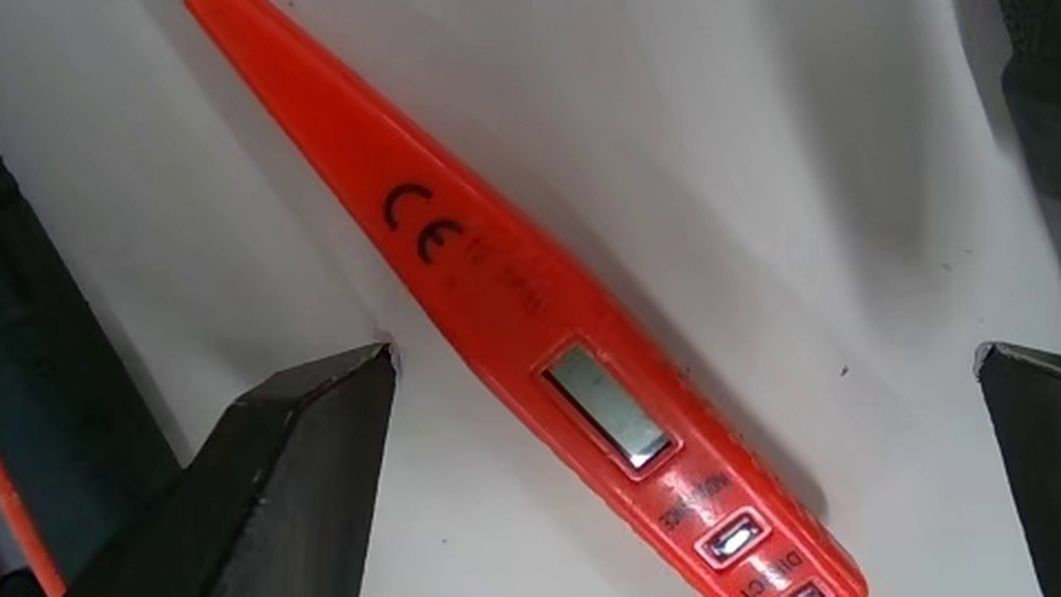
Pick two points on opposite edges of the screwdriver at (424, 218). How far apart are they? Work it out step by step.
Physical size ≈ 1.3 cm
Edges: (385, 258), (471, 172)
Apparent size = √((471 - 385)² + (258 - 172)²) = 122 px
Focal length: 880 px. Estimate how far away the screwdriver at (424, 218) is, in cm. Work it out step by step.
Depth = focal length × physical size / apparent size = 880 × 1.3 / 122 = 9.4 cm
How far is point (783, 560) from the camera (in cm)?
11.1
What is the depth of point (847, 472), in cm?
11.9
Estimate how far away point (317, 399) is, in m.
0.083
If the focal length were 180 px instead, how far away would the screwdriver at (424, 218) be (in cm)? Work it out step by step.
Depth = focal length × physical size / apparent size = 180 × 1.3 / 122 = 1.9 cm
